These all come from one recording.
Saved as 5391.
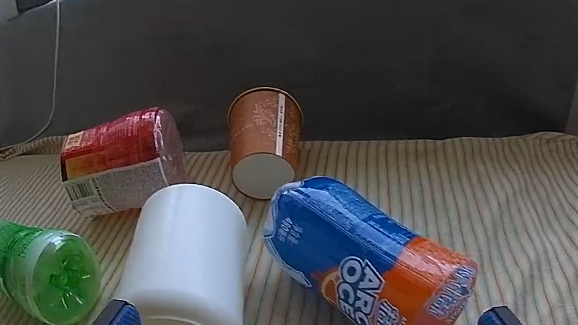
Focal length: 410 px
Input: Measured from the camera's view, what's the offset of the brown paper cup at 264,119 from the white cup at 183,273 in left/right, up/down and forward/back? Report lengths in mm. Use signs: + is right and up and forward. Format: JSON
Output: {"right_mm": 24, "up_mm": 100, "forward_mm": 145}
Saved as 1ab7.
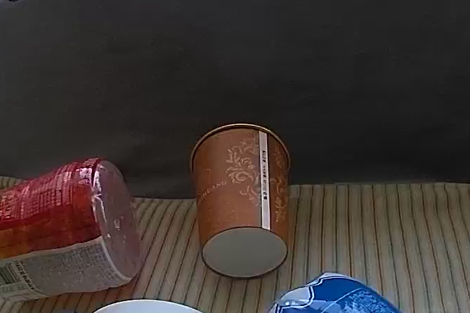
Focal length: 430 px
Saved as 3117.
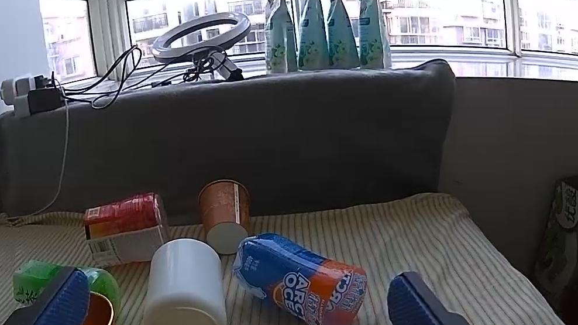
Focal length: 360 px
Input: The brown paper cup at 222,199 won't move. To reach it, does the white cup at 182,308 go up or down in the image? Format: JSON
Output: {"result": "up"}
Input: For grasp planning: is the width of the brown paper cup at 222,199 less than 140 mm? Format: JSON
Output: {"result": true}
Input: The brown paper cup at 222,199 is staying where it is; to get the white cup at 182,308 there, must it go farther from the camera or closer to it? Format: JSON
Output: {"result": "farther"}
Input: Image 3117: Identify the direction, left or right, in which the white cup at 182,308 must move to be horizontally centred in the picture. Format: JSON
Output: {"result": "right"}
